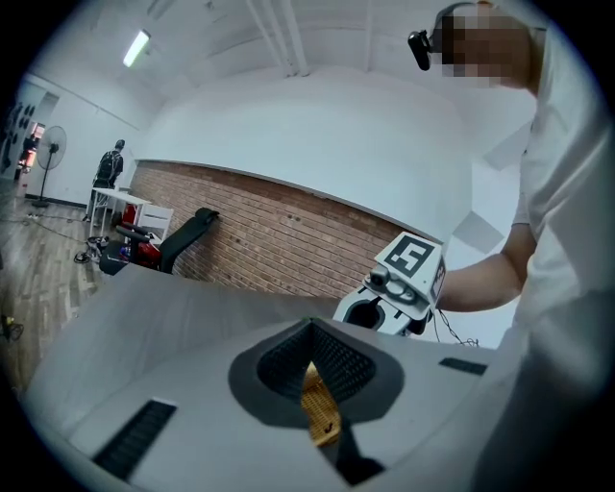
How far does the surface at x=306, y=151 lie from the point of view of this shot? Round it.
The distance between the lens and the surface at x=306, y=151 is 101 centimeters.
How far does the surface at x=442, y=218 lie from the point of view of this shot? Round it.
The distance between the lens and the surface at x=442, y=218 is 82 centimeters.
How far does the surface at x=225, y=182 lie from the point of view of this shot? Round it.
The distance between the lens and the surface at x=225, y=182 is 130 centimeters.
How far does the surface at x=248, y=306 lie from the point of view of this shot? Round it.
The distance between the lens and the surface at x=248, y=306 is 52 centimeters.
How far does the surface at x=257, y=217 lie from the point of view of this shot? Round it.
The distance between the lens and the surface at x=257, y=217 is 122 centimeters.
How far does the surface at x=285, y=208 lie from the point of view of this shot? Round it.
The distance between the lens and the surface at x=285, y=208 is 117 centimeters.
